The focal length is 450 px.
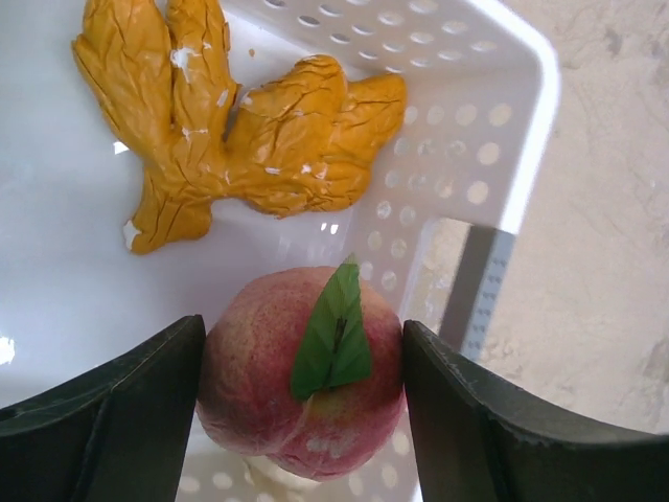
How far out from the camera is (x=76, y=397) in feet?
0.26

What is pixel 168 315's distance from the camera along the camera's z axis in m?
0.19

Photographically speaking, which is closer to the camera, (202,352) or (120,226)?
(202,352)

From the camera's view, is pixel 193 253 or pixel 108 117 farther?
pixel 193 253

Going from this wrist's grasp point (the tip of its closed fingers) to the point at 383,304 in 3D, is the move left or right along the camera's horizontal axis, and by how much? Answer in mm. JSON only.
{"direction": "right", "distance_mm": 26}

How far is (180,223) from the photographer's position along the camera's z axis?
0.17 meters

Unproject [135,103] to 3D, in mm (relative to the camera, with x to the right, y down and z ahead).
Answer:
(-66, -49, 147)

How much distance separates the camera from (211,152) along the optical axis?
0.17 metres

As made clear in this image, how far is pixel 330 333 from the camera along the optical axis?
0.13 metres

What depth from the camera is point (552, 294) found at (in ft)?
1.11

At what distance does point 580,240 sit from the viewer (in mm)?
341

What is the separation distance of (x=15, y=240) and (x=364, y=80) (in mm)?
157

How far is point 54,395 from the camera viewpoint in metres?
0.08

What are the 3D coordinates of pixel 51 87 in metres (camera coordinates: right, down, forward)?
(-0.095, -0.055, 0.148)

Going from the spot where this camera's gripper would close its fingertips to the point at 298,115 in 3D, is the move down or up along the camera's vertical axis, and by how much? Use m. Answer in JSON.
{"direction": "up", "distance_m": 0.077}

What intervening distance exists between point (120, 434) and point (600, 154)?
356 mm

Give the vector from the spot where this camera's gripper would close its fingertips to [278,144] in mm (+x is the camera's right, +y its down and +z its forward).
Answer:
(-11, -66, 24)

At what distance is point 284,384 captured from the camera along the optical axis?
0.401 feet

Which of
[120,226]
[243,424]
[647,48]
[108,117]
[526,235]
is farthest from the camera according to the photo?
[647,48]

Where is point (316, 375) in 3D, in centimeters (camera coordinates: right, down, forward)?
(-0.5, 3.4, 12.3)

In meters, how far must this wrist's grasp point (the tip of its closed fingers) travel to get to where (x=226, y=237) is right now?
0.07

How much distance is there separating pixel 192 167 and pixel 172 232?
27 millimetres

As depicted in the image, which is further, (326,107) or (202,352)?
(326,107)

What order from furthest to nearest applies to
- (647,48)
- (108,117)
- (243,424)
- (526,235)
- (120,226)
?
1. (647,48)
2. (526,235)
3. (120,226)
4. (108,117)
5. (243,424)

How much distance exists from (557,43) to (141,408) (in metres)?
0.30

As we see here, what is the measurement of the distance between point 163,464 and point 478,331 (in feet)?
0.37

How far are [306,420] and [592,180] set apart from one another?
303 millimetres
